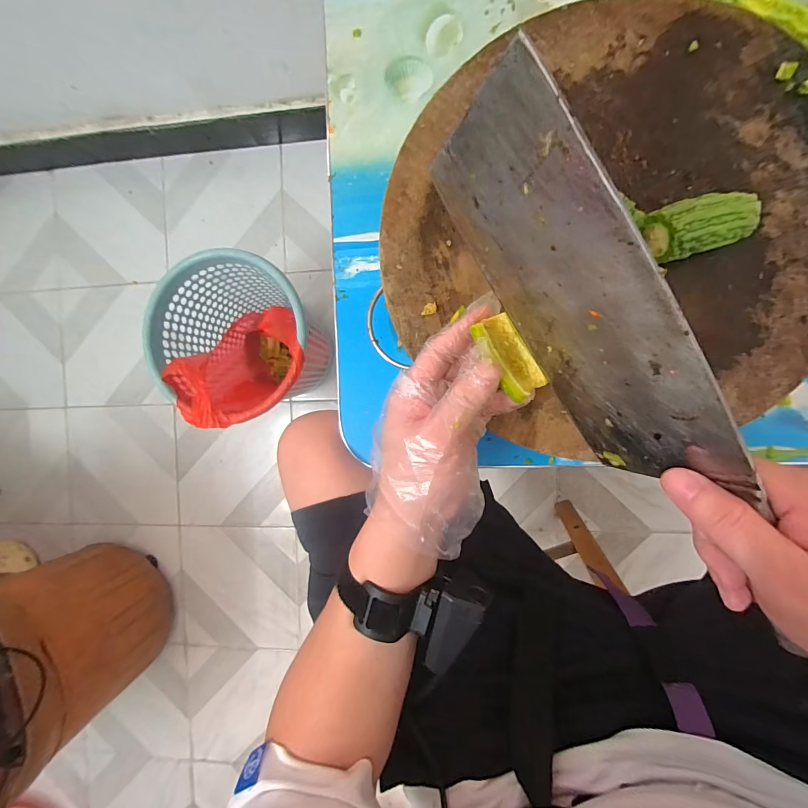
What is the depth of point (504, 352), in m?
0.22
